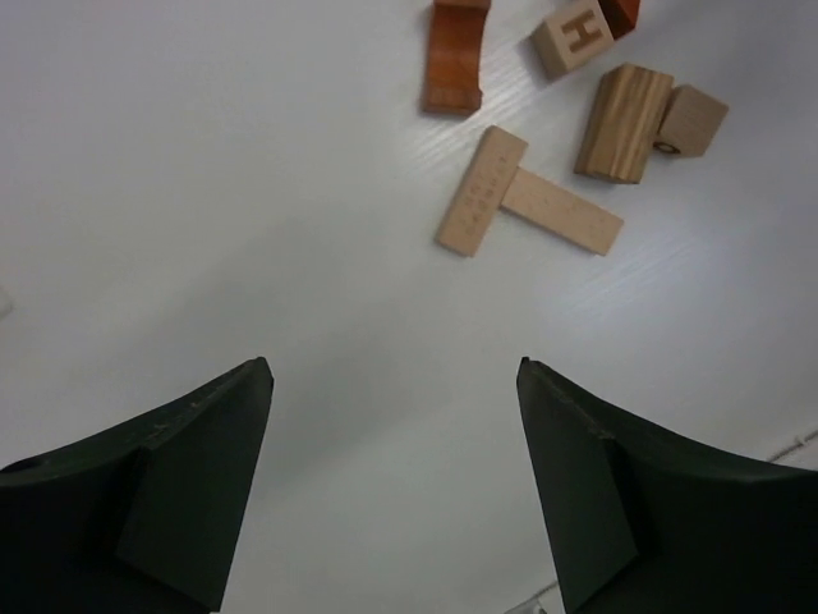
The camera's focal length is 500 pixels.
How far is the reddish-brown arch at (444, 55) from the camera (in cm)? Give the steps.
True size ≈ 3.0 cm
Endpoints: (426, 54), (479, 58)
Size in the image = √((479 - 426)² + (58 - 54)²) = 53 px
Distance = focal length · true size / size in the image = 500 · 3.0 / 53 = 28.3 cm
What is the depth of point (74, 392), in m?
0.324
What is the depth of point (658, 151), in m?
0.305
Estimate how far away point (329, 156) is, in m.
0.298
